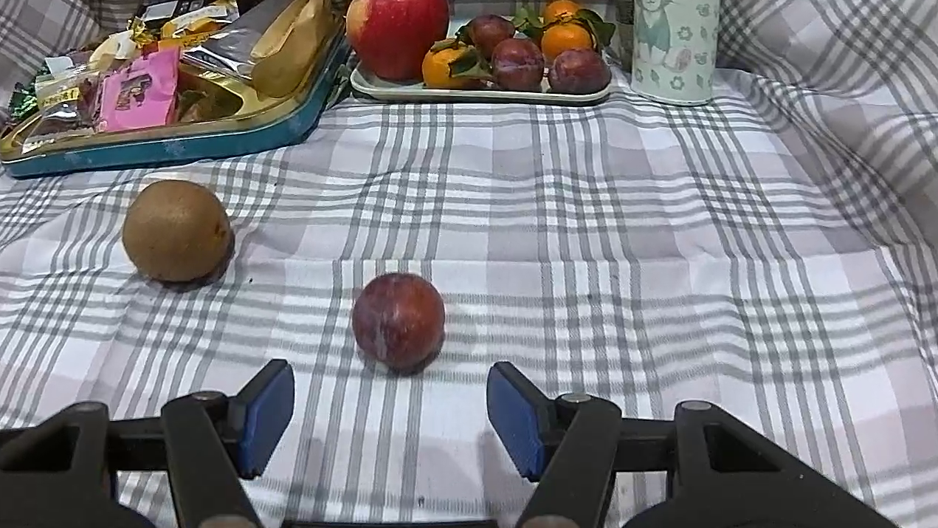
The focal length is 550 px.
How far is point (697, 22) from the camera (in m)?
0.311
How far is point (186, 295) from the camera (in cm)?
27.3
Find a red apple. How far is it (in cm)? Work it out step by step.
Position in the image: (393, 24)
Edge pixels: (350, 44), (448, 20)
Span in pixels = √((448 - 350)² + (44 - 20)²) = 101 px
Physical span ≈ 7.2 cm
Distance = focal length × physical span / span in pixels = 550 × 7.2 / 101 = 39.2 cm
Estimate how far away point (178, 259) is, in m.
0.262
